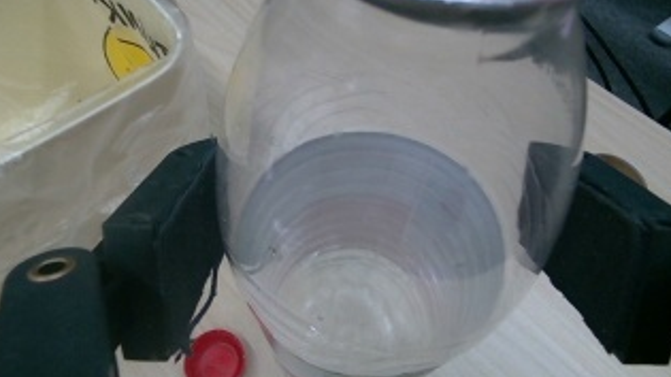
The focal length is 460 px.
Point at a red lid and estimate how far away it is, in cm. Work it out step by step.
Pixel: (216, 361)
Edge pixels: (186, 361), (243, 361)
Size in the image = 243 - 186 = 57 px
True size ≈ 3.2 cm
Depth = focal length × true size / size in the image = 460 × 3.2 / 57 = 25.8 cm
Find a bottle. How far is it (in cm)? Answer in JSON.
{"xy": [405, 116], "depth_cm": 6.0}
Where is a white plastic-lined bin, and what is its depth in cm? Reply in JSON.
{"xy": [43, 96], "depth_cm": 32.9}
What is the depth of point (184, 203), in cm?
7.2
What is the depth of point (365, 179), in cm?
6.4
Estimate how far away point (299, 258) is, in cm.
7.2
